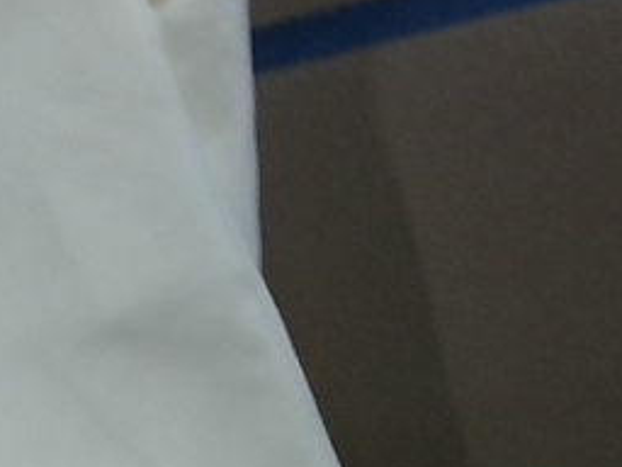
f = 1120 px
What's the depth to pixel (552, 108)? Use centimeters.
The depth is 22.9 centimeters.

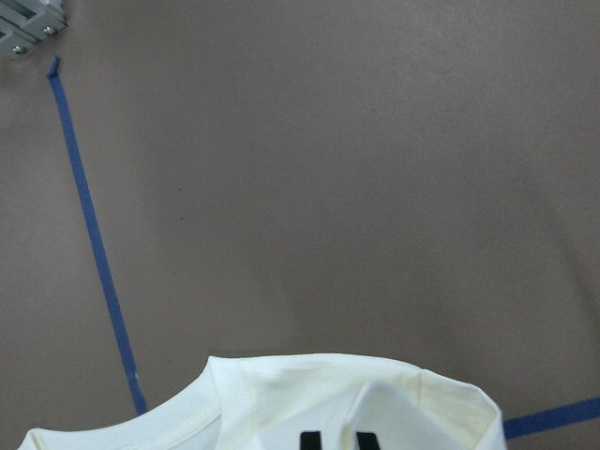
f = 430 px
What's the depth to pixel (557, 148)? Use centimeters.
The depth is 24.4 centimeters.

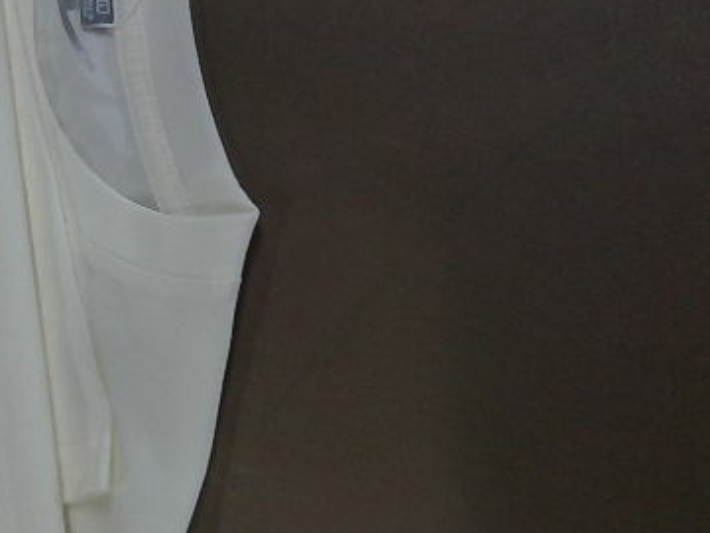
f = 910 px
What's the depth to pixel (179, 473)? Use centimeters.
The depth is 29.1 centimeters.

